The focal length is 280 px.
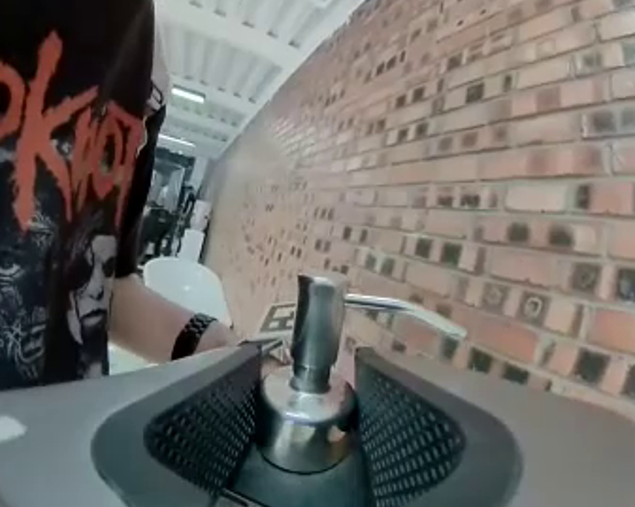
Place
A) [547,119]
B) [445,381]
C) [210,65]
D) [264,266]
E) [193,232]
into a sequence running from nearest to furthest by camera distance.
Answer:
1. [445,381]
2. [547,119]
3. [264,266]
4. [210,65]
5. [193,232]

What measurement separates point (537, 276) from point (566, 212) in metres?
0.113

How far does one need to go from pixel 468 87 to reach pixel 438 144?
158mm

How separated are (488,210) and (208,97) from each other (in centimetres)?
417.8

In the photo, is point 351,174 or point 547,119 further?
point 351,174

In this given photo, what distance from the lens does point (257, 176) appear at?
7.343 ft

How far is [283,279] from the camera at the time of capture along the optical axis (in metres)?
1.328

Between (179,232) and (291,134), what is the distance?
3.085 meters

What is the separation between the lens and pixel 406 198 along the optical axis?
0.715m

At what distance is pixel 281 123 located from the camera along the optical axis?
6.401 ft

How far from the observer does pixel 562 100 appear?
0.372 metres

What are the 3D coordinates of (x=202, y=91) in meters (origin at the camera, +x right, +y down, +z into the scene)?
(-1.657, -2.277, 3.485)

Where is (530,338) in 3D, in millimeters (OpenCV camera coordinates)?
(341, 147, 402)

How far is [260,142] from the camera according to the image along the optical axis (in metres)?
2.413

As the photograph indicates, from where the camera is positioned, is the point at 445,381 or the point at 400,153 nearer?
the point at 445,381

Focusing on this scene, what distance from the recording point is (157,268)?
2.411 meters

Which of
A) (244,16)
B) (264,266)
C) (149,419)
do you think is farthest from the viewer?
(244,16)

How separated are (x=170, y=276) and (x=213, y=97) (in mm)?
2697

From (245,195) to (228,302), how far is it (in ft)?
3.081

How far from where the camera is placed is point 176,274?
243.4 centimetres

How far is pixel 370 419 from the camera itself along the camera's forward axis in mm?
98

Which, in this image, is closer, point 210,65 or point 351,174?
point 351,174

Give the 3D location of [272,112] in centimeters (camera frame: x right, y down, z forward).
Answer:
(-40.7, -125.5, 232.5)
